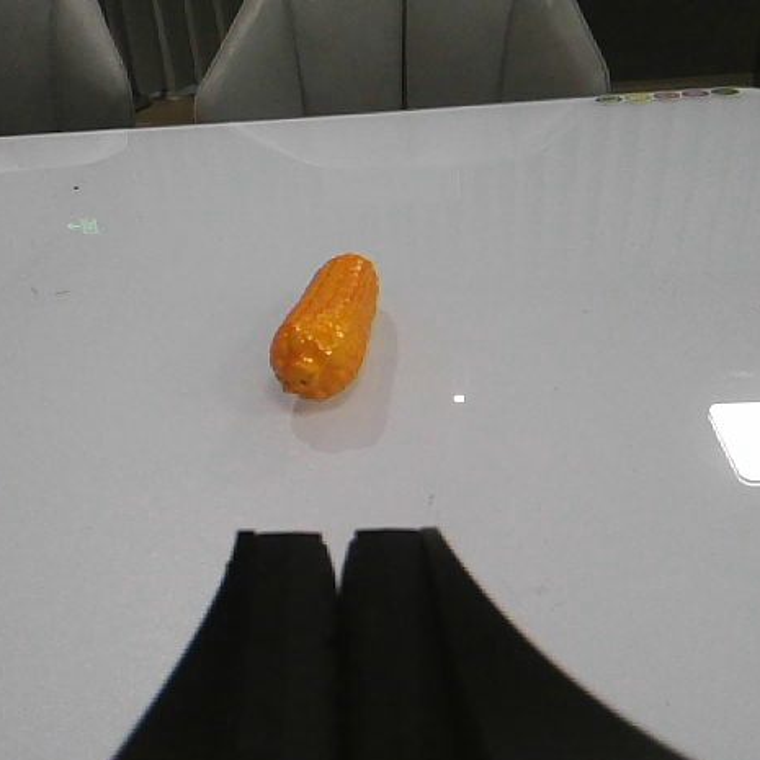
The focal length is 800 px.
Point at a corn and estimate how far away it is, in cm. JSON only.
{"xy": [319, 347], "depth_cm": 40.0}
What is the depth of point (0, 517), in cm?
37.1
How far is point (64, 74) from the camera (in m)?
1.105
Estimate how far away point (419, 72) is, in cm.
100.3
